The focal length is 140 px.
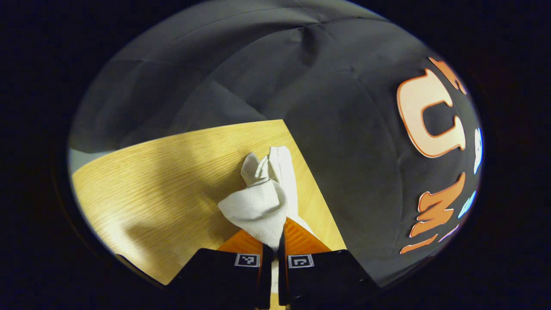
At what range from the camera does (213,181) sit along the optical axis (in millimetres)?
201

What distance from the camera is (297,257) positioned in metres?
0.060

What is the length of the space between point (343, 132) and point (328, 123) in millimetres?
63

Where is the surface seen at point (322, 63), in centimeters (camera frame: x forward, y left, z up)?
(30.0, -14.1, 31.9)

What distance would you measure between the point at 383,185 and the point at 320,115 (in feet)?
1.241

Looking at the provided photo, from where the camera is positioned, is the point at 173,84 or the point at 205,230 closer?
the point at 205,230

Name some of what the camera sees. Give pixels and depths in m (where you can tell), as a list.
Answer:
- wooden bench (163, 181): 0.134 m
- white trousers (262, 198)

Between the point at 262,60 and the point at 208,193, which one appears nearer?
the point at 208,193

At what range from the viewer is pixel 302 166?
49.4cm

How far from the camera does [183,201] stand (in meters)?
0.147

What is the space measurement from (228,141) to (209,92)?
229mm

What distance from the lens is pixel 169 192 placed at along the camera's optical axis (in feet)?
0.447

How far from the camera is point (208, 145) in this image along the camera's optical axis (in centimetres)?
22.0

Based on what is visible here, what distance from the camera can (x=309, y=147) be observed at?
0.500 metres

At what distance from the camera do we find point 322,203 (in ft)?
1.698

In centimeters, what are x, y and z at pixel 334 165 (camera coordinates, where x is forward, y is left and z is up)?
(47.3, -22.0, -3.5)

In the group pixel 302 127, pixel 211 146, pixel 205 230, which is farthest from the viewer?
pixel 302 127

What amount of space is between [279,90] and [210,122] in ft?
0.835
